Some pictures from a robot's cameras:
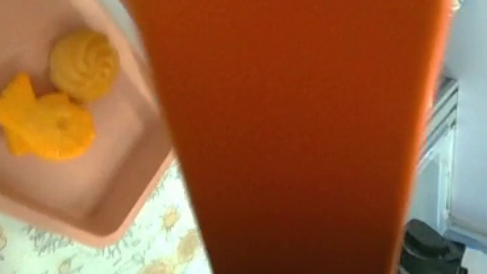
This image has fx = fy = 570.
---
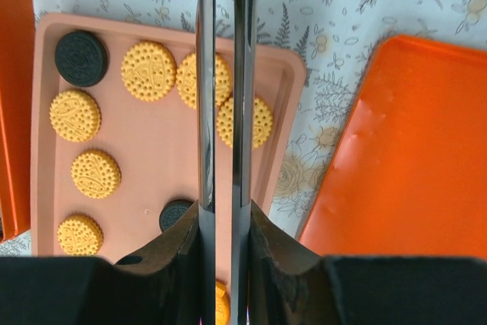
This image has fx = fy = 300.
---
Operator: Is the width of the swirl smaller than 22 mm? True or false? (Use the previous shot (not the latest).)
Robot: false
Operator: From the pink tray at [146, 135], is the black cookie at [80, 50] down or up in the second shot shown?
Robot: up
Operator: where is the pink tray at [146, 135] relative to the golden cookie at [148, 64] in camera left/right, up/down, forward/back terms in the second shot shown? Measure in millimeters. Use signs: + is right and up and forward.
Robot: (-10, -56, 29)
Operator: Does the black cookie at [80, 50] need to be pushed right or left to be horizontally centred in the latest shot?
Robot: right
